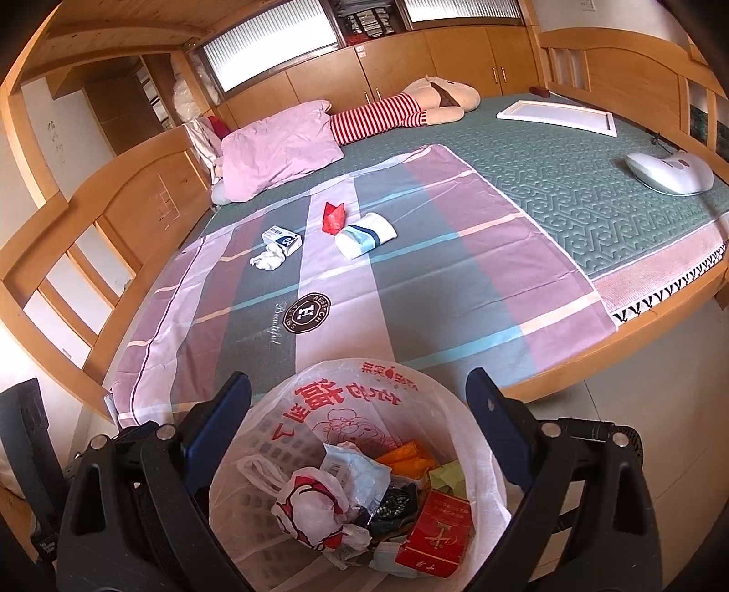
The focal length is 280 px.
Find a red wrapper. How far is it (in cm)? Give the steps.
Position in the image: (332, 222)
Edge pixels: (332, 234), (335, 206)
Span in pixels = sqrt((335 - 332)^2 + (234 - 206)^2) = 28 px
Physical span: about 5.9 cm
Depth = focal length * physical span / span in pixels = 280 * 5.9 / 28 = 59.0 cm
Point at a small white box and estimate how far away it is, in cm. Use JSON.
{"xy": [290, 241], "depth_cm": 57.3}
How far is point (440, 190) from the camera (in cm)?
55.3
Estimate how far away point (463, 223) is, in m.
0.453
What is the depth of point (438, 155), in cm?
66.7
